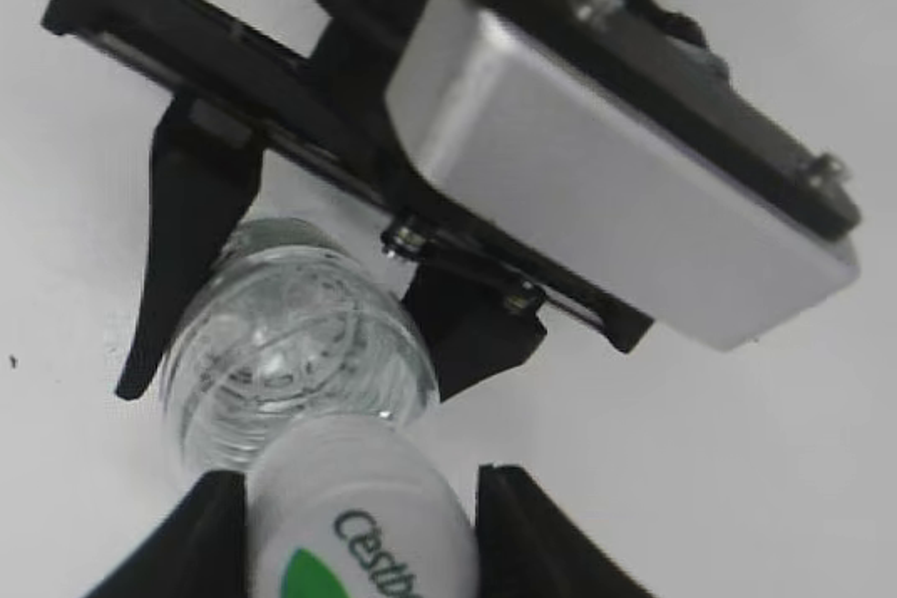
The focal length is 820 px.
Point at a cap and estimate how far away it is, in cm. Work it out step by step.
Location: (358, 573)
Edge pixels: (249, 551), (476, 546)
Size in pixels = √((476 - 249)² + (551 - 546)²) = 227 px
Actual size ≈ 2.9 cm
Distance = focal length · actual size / size in pixels = 820 · 2.9 / 227 = 10.5 cm
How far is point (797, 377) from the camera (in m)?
0.326
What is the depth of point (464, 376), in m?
0.201
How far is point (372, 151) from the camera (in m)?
0.158
